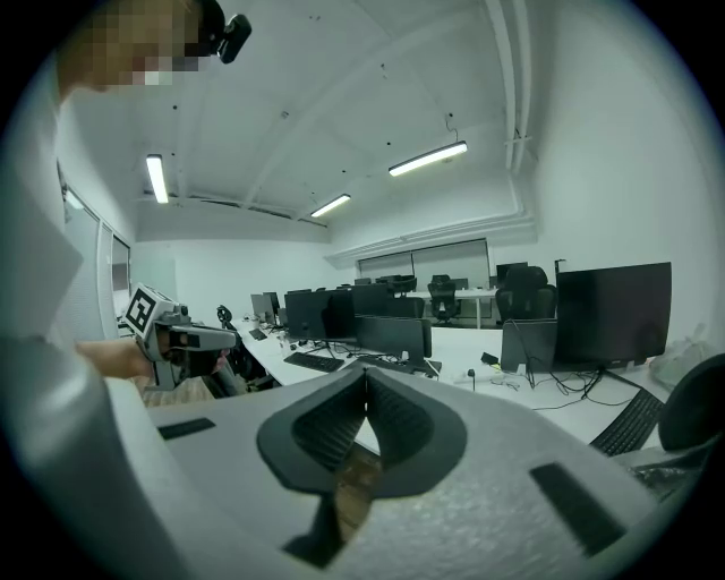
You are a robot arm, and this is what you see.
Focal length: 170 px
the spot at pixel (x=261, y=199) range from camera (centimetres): 382.1
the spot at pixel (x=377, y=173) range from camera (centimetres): 328.6
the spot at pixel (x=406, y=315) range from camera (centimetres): 186.5
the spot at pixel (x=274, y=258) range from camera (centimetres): 440.7
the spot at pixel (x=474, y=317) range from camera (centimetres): 345.7
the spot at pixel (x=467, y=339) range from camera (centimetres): 111.5
